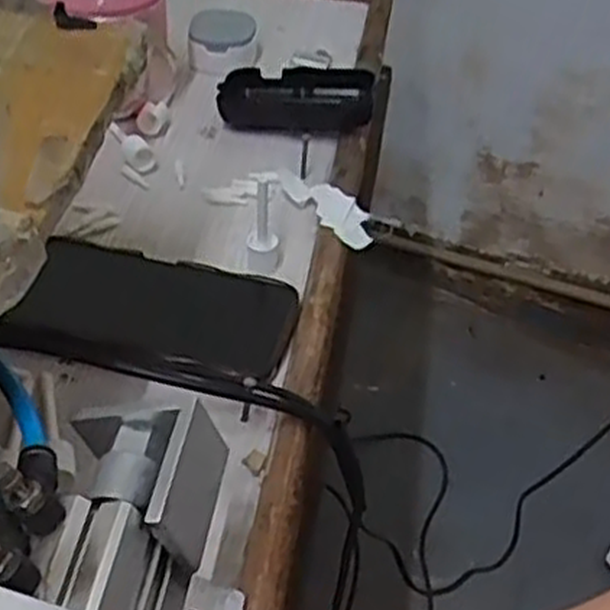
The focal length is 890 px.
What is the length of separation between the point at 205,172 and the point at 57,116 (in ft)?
0.761

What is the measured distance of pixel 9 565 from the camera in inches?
10.90

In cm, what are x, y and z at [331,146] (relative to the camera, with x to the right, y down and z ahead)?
(1.9, -11.4, 66.2)

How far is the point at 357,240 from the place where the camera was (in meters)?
0.581

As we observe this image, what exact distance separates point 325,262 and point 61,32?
20.3 cm

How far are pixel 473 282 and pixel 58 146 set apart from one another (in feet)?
4.575

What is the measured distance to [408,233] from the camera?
5.554ft

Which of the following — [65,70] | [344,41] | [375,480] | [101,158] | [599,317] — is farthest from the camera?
[599,317]

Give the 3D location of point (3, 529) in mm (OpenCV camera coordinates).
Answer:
(-105, 78, 298)

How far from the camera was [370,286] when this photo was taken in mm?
1645

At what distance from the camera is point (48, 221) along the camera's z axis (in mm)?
355

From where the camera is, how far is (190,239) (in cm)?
57.0

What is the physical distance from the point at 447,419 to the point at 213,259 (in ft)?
3.251

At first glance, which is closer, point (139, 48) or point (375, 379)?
point (139, 48)

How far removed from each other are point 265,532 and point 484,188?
123.7 cm

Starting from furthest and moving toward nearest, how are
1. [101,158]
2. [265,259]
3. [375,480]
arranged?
[375,480], [101,158], [265,259]

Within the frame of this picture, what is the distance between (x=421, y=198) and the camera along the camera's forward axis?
5.361ft

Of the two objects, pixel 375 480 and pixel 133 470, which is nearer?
pixel 133 470

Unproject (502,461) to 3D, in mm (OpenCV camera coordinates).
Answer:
(320, 255, 1444)

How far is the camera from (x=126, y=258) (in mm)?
557

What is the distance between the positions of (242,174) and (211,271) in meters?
0.103

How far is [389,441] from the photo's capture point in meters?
1.430

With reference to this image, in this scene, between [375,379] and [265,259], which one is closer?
[265,259]
